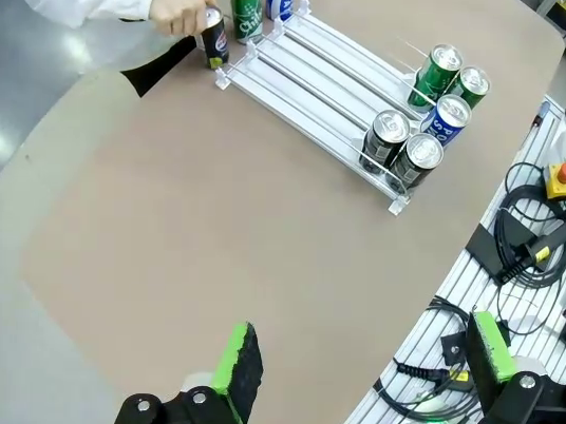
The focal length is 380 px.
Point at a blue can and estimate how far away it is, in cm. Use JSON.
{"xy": [450, 116], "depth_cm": 49.1}
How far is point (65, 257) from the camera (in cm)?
51.0
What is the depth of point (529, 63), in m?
0.726
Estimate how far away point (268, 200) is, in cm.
57.6
